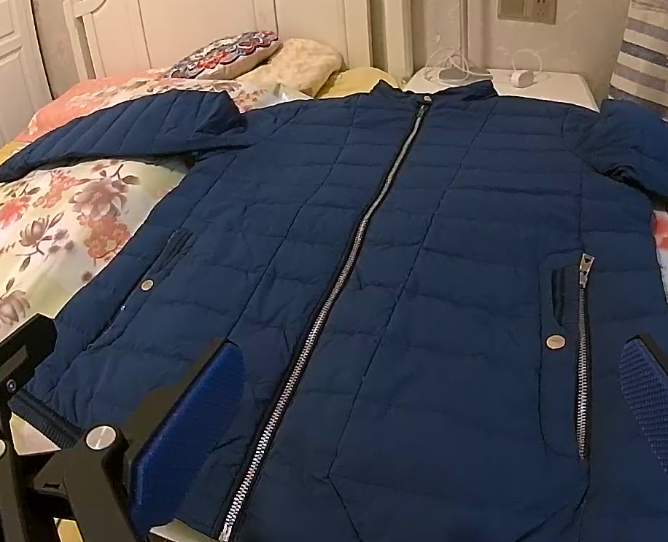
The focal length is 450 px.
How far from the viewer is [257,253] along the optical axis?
39.5 centimetres

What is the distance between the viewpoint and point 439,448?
0.230 meters

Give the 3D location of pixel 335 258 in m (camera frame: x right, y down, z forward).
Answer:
(0.001, -0.010, 0.372)

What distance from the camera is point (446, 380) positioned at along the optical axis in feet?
0.865

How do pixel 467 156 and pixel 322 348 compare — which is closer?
pixel 322 348

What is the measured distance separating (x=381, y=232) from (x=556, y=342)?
17.7cm

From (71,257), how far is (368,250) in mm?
334

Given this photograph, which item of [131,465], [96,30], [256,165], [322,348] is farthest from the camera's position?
[96,30]

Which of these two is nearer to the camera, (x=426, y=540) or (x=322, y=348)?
(x=426, y=540)

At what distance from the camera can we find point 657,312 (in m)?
0.259

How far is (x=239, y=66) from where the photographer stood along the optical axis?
1.112 meters

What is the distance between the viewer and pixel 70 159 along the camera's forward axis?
1.898 ft

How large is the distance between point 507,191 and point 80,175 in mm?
535

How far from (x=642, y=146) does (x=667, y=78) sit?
60.2 centimetres

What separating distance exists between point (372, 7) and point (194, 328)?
1199 millimetres

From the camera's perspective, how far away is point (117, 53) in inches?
63.27

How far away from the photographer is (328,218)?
41.5 cm

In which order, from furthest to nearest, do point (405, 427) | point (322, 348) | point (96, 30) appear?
1. point (96, 30)
2. point (322, 348)
3. point (405, 427)

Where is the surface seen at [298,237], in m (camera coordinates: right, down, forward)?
(-0.032, -0.029, 0.402)

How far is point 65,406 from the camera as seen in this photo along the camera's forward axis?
28.6cm

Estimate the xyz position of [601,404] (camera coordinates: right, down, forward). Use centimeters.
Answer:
(15.2, 8.5, 22.4)

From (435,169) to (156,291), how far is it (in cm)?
30.0

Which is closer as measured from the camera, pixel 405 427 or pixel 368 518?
pixel 368 518
